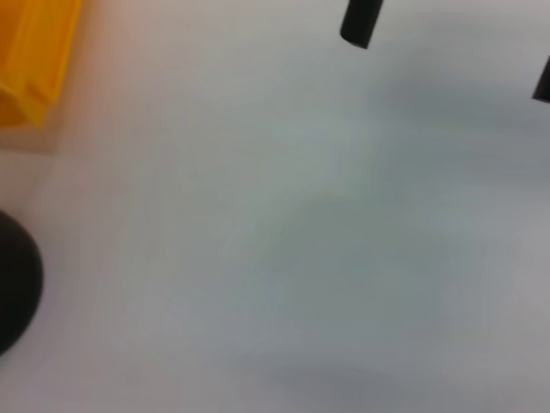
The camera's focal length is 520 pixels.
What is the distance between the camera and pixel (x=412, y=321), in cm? The camera is 24.4 cm from pixel (x=412, y=321).
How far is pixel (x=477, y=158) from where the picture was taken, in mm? Maybe 272 mm.
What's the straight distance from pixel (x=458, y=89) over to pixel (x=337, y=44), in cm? Just about 7.1 cm.
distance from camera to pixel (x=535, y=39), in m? Roughly 0.297 m.
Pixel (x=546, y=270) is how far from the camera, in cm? Pixel (x=546, y=270) sits about 25.2 cm away.
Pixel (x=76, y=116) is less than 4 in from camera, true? No
